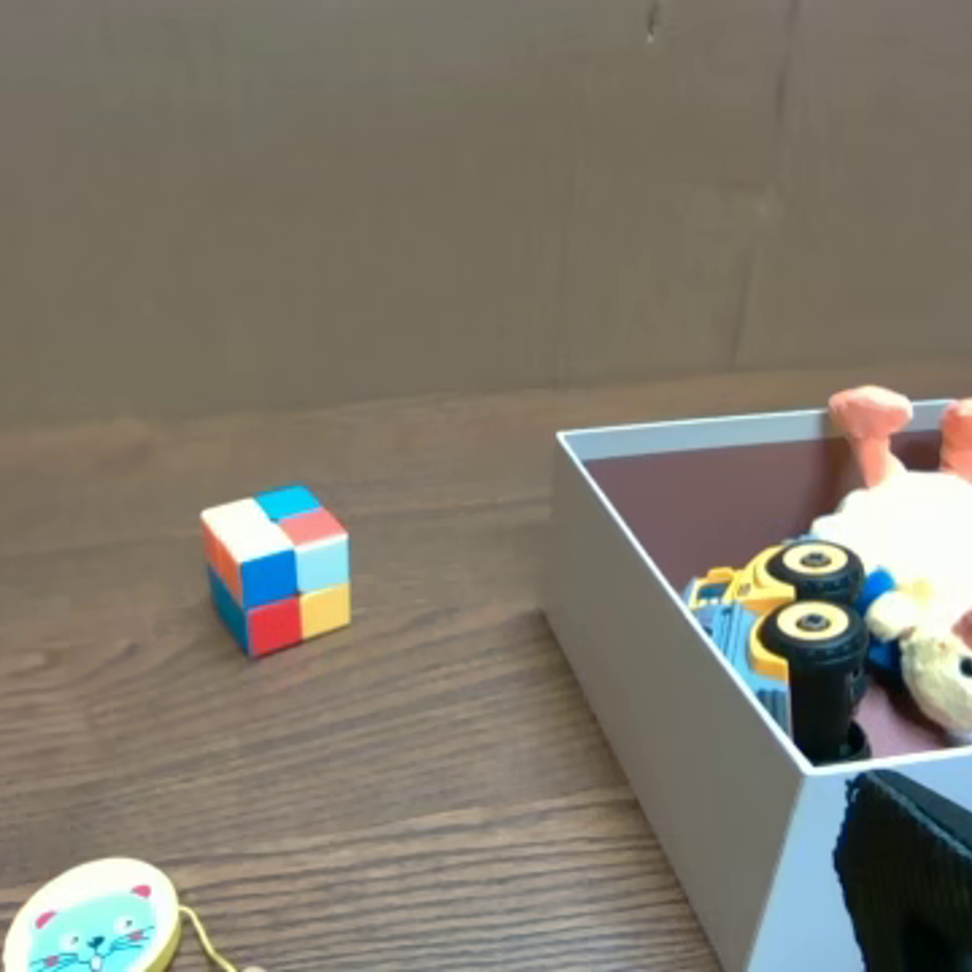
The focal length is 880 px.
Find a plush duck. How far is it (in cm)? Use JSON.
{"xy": [959, 616], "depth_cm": 33.2}
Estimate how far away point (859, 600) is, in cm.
34.0
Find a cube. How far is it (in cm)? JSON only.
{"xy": [274, 535], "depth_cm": 37.1}
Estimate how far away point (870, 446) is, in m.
0.372
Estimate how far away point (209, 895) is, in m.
0.279
